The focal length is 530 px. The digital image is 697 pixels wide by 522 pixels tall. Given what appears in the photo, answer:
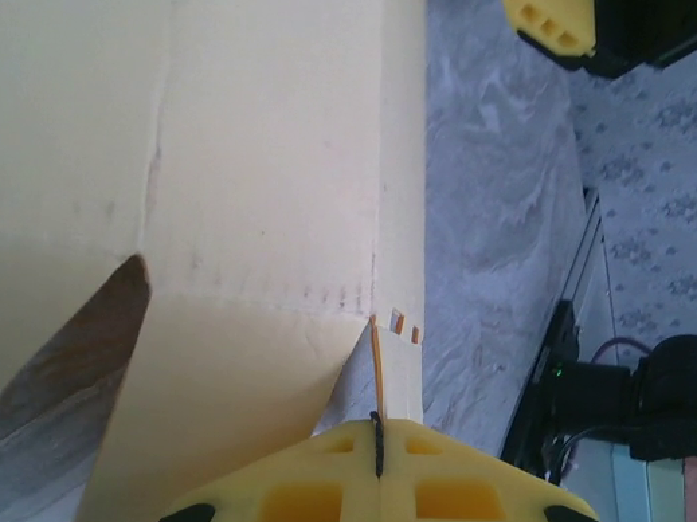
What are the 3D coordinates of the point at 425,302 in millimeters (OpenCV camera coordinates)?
(40, 22, 277)

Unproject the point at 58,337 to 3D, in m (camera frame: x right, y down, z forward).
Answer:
(-0.069, 0.018, 0.128)

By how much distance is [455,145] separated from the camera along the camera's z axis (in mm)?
309

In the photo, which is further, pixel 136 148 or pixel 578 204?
pixel 578 204

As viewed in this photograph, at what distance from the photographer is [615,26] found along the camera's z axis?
256 mm

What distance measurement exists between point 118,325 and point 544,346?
0.396 metres

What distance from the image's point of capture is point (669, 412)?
0.361 meters

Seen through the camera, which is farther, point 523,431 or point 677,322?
point 677,322

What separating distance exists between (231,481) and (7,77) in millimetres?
99

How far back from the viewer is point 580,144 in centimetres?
61.0

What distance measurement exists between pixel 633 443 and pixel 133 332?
37.9 centimetres

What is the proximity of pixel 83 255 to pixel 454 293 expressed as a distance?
0.222 metres

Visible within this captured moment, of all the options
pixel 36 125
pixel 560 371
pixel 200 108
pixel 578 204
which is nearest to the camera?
pixel 36 125

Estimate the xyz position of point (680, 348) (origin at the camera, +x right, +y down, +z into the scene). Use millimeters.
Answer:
(250, 66, 384)

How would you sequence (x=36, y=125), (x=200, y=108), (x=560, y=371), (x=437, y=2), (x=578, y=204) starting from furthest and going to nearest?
(x=578, y=204) → (x=560, y=371) → (x=437, y=2) → (x=200, y=108) → (x=36, y=125)

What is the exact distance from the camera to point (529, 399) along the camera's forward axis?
40.7cm

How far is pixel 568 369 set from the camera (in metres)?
0.428

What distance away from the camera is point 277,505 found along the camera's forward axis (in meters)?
0.072

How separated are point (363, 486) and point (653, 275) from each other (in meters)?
0.710

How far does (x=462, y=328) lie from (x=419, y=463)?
0.823ft

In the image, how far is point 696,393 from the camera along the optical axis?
0.353 meters

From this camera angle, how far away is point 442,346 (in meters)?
0.294
